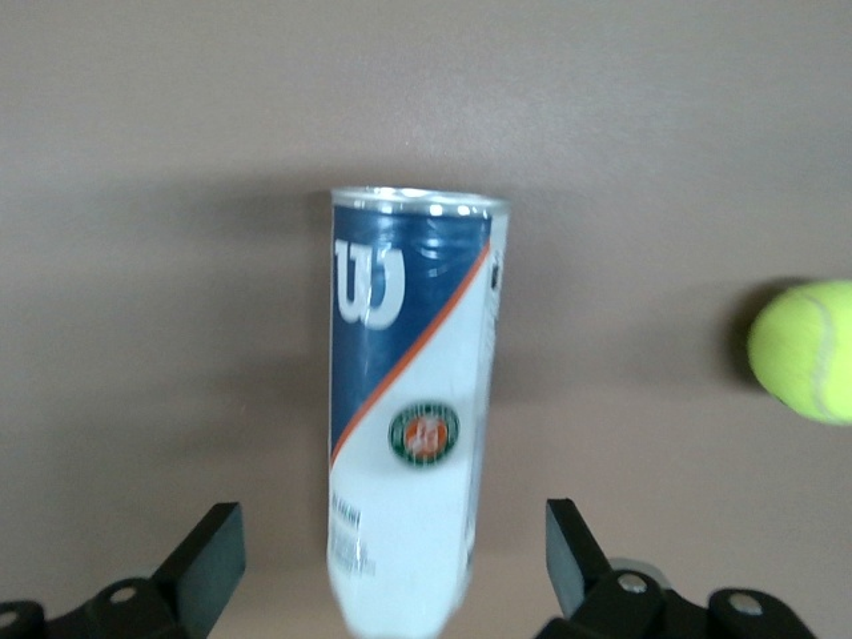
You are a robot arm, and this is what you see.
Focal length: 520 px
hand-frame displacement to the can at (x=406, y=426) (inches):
right 0, up 0, forward 2
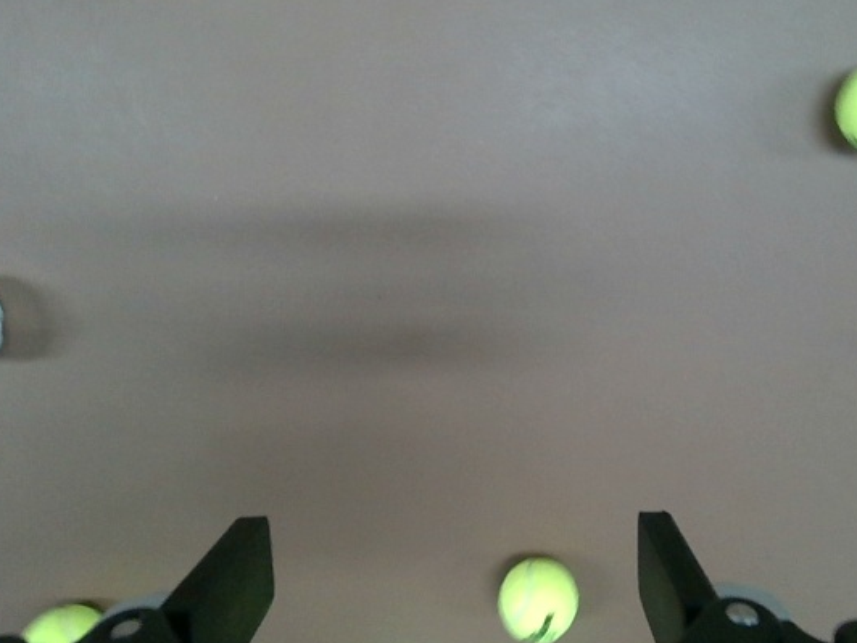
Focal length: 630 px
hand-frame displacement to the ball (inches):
right 2, down 9, forward 13
